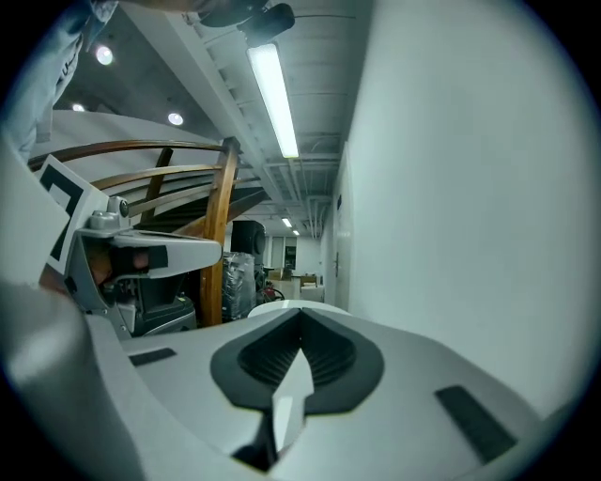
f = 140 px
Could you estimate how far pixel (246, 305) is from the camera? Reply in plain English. 1.51 metres.
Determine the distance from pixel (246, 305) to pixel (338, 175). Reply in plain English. About 1.83 metres, straight-line.
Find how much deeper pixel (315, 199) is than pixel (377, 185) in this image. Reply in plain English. Pixel (315, 199) is 1.86 metres farther back.
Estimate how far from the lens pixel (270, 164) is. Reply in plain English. Close to 1.62 metres.
